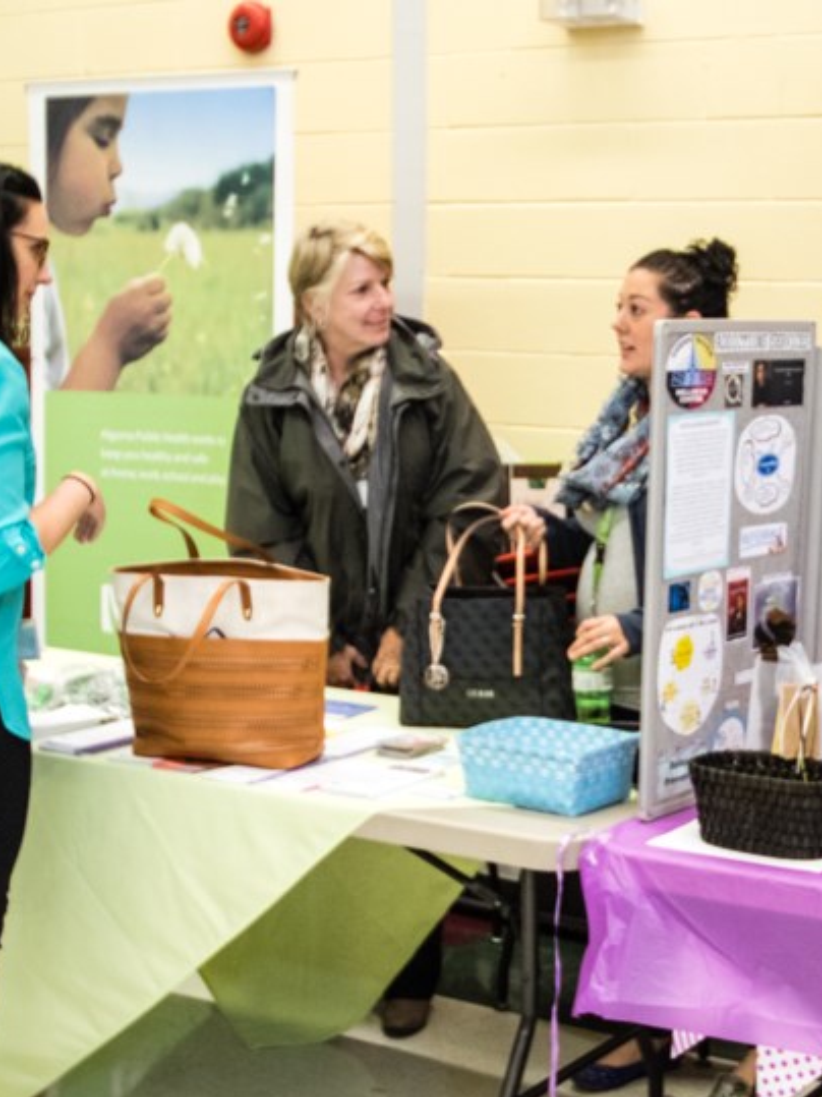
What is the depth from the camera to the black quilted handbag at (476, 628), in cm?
312.3
